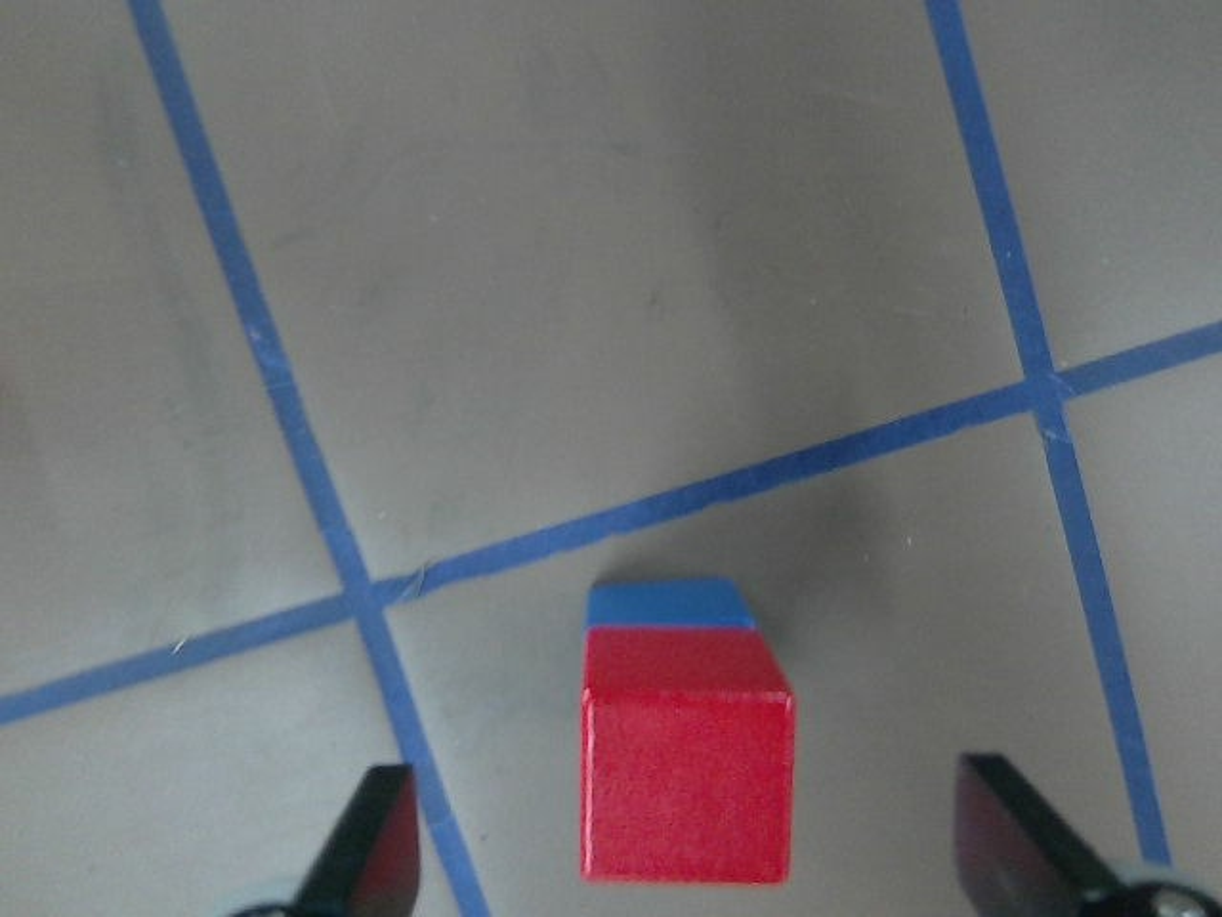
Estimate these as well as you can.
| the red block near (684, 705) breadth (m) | 0.047 |
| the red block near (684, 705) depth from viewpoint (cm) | 19.8 |
